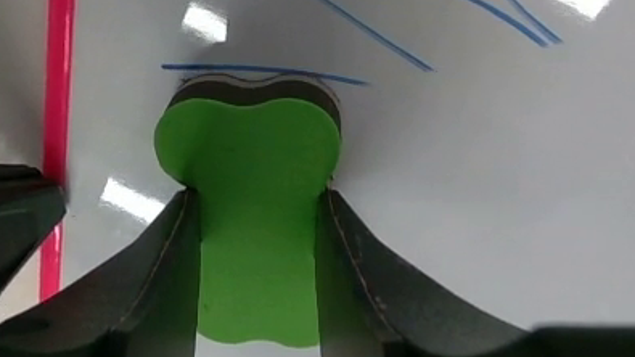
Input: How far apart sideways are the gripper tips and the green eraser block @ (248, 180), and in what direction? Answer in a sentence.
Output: That's 0.2 centimetres to the left.
